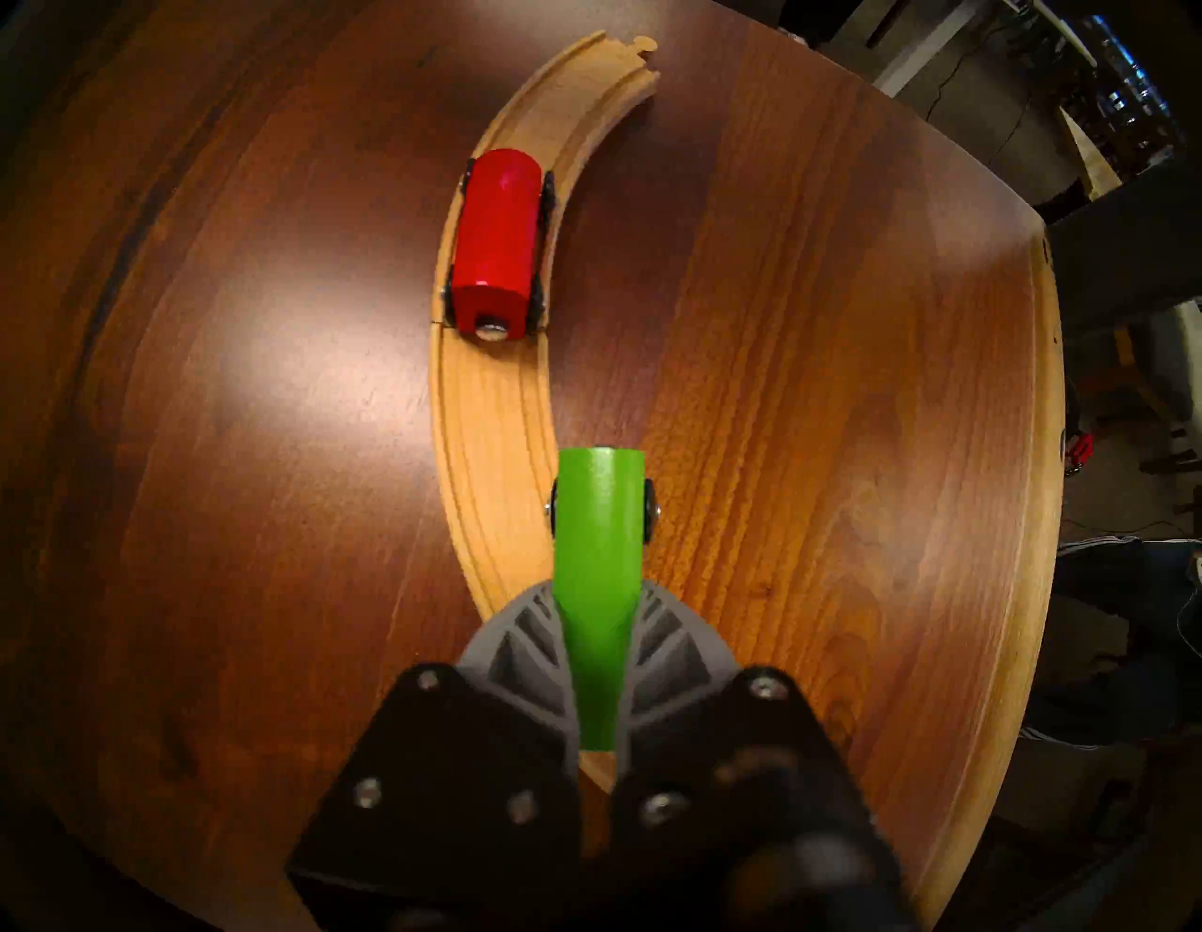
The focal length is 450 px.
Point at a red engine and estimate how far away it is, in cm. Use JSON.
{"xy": [503, 218], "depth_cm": 12.3}
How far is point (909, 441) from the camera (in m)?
0.200
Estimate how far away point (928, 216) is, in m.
0.226
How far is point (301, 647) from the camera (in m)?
0.137
